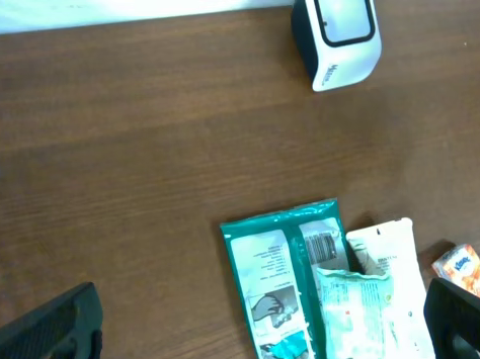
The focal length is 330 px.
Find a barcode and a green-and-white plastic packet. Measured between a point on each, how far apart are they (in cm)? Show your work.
Barcode: at (319, 243), depth ≈ 37.5 cm
Green-and-white plastic packet: at (286, 243), depth ≈ 36.4 cm
Offset across the image ≈ 3.9 cm
Depth offset = 37.5 - 36.4 = 1.1 cm
Total distance = sqrt(offset across the image^2 + depth offset^2) = sqrt(3.9^2 + 1.1^2) = 4.1 cm
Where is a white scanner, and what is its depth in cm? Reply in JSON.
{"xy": [335, 29], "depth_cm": 38.8}
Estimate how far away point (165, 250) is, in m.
0.357
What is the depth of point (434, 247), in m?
0.418
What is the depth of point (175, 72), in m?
0.414
